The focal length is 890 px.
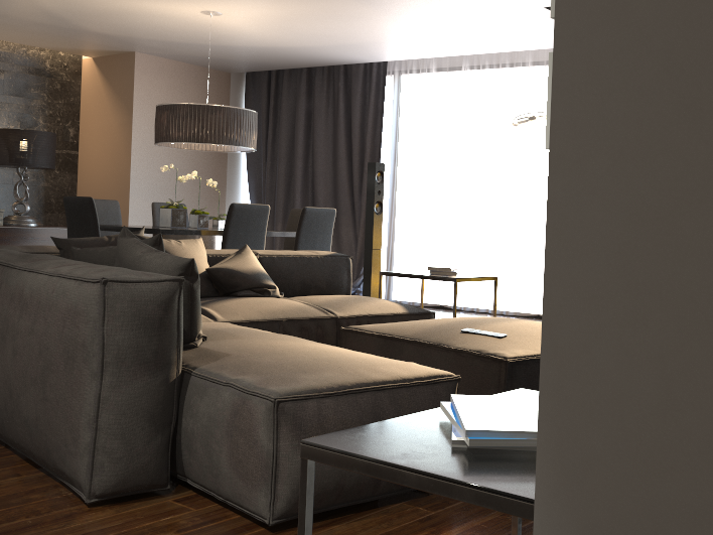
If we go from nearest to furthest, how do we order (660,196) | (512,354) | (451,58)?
1. (660,196)
2. (512,354)
3. (451,58)

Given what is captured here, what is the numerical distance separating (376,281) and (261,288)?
52.8 inches

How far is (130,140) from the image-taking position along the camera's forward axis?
30.2ft

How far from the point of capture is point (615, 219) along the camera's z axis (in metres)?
0.71

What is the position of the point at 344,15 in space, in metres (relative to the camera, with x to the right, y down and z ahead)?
(-0.09, -2.00, 6.99)

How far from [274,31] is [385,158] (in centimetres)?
222

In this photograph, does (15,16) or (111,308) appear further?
(15,16)

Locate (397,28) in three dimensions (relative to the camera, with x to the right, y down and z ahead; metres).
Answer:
(0.34, -2.00, 7.35)

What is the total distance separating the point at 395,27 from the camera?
24.0 ft

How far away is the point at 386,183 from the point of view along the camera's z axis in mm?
9429

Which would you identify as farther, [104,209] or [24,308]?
[104,209]

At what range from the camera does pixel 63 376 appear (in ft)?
9.15

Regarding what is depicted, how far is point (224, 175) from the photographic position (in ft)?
33.6

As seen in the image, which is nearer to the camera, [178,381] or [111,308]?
[111,308]

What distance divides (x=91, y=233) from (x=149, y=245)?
321 cm

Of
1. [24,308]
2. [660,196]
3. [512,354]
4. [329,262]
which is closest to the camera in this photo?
[660,196]

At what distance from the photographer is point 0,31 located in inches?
334

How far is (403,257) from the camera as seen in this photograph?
932 cm

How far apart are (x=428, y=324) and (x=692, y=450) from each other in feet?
10.9

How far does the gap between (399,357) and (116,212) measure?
4.59 metres

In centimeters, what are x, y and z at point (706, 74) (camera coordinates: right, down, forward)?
(26, -15, 65)

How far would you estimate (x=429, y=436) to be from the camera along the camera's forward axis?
4.32ft

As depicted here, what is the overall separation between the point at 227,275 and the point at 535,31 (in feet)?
12.5
